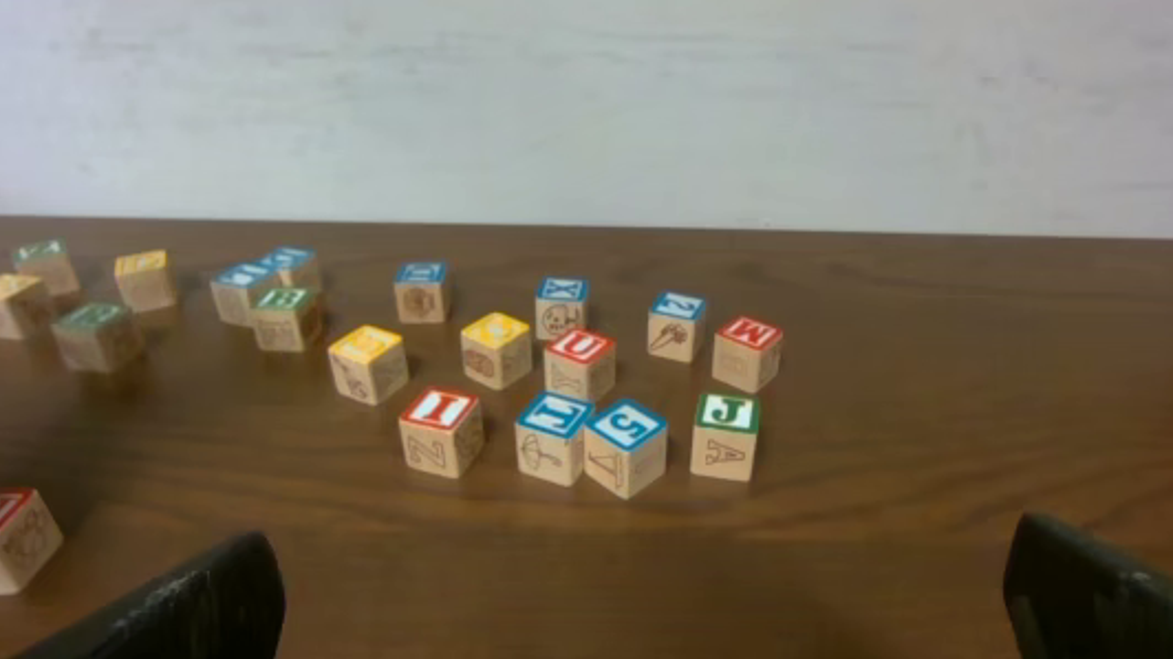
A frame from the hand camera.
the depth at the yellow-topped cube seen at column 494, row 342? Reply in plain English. From where the picture was taken, the yellow-topped cube seen at column 494, row 342 is about 15.7 inches away.
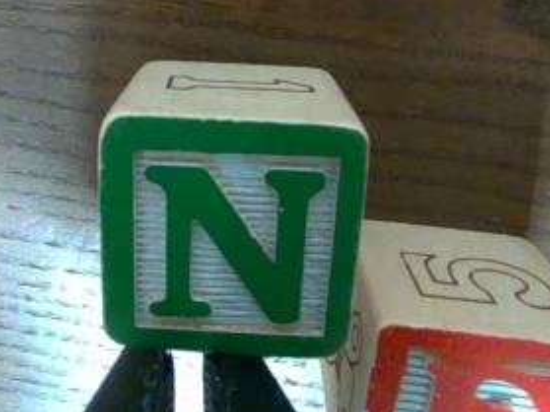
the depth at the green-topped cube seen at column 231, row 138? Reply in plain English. From where the picture was taken, the green-topped cube seen at column 231, row 138 is about 2.7 inches away.
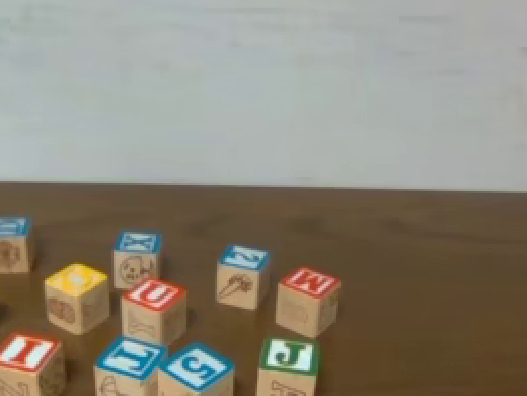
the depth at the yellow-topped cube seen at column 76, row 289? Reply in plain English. From where the picture was taken, the yellow-topped cube seen at column 76, row 289 is about 15.7 inches away.
